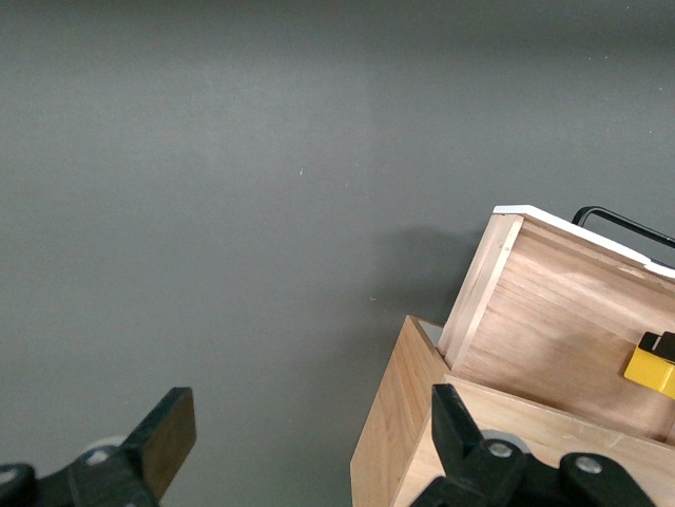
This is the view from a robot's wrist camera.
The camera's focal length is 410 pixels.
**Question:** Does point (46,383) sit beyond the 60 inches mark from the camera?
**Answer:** no

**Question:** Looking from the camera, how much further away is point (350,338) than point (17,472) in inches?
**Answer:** 19.9 inches

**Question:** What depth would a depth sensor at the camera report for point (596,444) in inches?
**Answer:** 15.8 inches

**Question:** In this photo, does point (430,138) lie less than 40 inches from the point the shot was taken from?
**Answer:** yes

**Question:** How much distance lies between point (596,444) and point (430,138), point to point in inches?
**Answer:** 15.8 inches

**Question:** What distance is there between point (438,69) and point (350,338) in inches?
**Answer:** 15.4 inches

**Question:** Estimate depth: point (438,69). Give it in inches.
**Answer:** 21.2 inches

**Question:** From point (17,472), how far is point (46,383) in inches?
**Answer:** 25.2 inches

